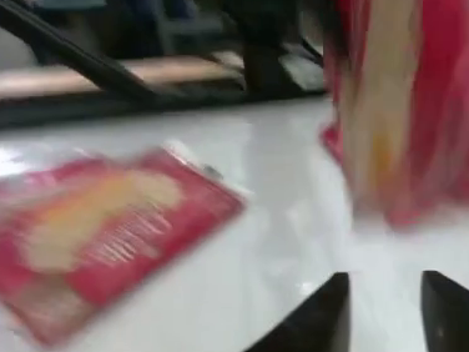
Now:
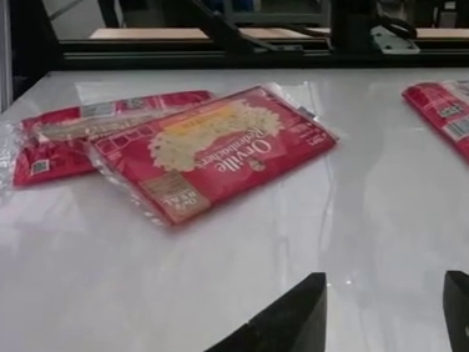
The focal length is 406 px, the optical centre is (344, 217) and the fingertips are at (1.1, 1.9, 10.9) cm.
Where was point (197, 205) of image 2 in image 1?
[77, 312]
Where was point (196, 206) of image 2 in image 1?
[75, 314]
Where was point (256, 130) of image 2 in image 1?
[153, 205]
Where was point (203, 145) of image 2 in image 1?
[90, 234]
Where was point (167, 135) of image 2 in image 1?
[48, 227]
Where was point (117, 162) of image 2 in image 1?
out of view
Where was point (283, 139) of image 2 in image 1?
[183, 212]
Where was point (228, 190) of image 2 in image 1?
[116, 287]
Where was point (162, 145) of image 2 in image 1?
[41, 241]
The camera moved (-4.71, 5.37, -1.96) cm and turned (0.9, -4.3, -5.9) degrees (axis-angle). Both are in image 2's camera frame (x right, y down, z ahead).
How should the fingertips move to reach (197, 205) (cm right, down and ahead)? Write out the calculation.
In image 1: (77, 312)
Lens distortion: small
With the camera's turn undone = (77, 312) rotated by (-0.9, 4.3, 5.9) degrees = (110, 289)
Parallax in x = 110 - 197 = -87 px
Pixels from centre = 110 - 344 = -234 px
Depth = (focal length × move right - pixels from centre × move ahead) / parallax = (406 × (-4.71) - (-234) × (-1.96)) / (-87) = (-1912.26 - 458.64) / (-87) = -2370.9 / (-87) = 27.3 cm
Right of the camera = (x - centre x) × depth / focal length = (197 - 344) × 27.3 / 406 = -9.9 cm
Down from the camera = (y - centre y) × depth / focal length = (205 - 217) × 27.3 / 406 = -0.8 cm
From the fingertips = (right, down, depth) - fingertips = (-9.9, -0.8, 27.3) - (1.1, 1.9, 10.9) = (-11.0, -2.7, 16.4) cm
Between the fingers? no
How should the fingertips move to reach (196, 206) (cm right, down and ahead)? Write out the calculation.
In image 1: (75, 314)
Lens distortion: small
With the camera's turn undone = (75, 314) rotated by (-0.9, 4.3, 5.9) degrees = (108, 291)
Parallax in x = 108 - 196 = -88 px
Pixels from centre = 108 - 344 = -236 px
Depth = (focal length × move right - pixels from centre × move ahead) / parallax = (406 × (-4.71) - (-236) × (-1.96)) / (-88) = (-1912.26 - 462.56) / (-88) = -2374.82 / (-88) = 27.0 cm
Right of the camera = (x - centre x) × depth / focal length = (196 - 344) × 27.0 / 406 = -9.8 cm
Down from the camera = (y - centre y) × depth / focal length = (206 - 217) × 27.0 / 406 = -0.7 cm
From the fingertips = (right, down, depth) - fingertips = (-9.8, -0.7, 27.0) - (1.1, 1.9, 10.9) = (-10.9, -2.6, 16.1) cm
Between the fingers? no
